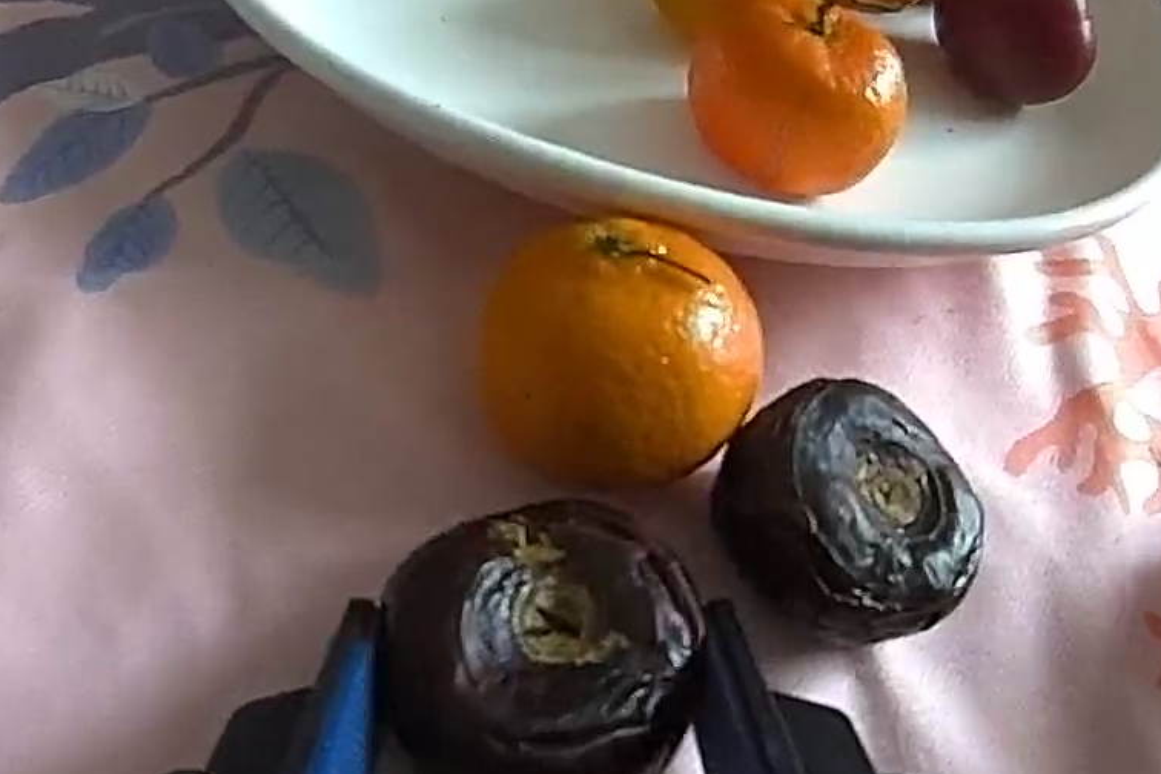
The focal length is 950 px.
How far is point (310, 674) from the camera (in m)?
0.12
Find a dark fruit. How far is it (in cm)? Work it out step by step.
Pixel: (539, 638)
Opposite edges: (384, 672), (690, 672)
Apparent size = 690 - 384 = 306 px
Physical size ≈ 3.6 cm
Depth = focal length · physical size / apparent size = 950 · 3.6 / 306 = 11.2 cm
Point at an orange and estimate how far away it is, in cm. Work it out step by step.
Pixel: (616, 346)
Opposite edges: (479, 352), (762, 352)
Apparent size = 762 - 479 = 283 px
Physical size ≈ 3.9 cm
Depth = focal length · physical size / apparent size = 950 · 3.9 / 283 = 13.1 cm
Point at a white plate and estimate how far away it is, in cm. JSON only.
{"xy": [498, 34], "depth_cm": 19.5}
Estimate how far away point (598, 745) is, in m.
0.10
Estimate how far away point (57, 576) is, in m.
0.13
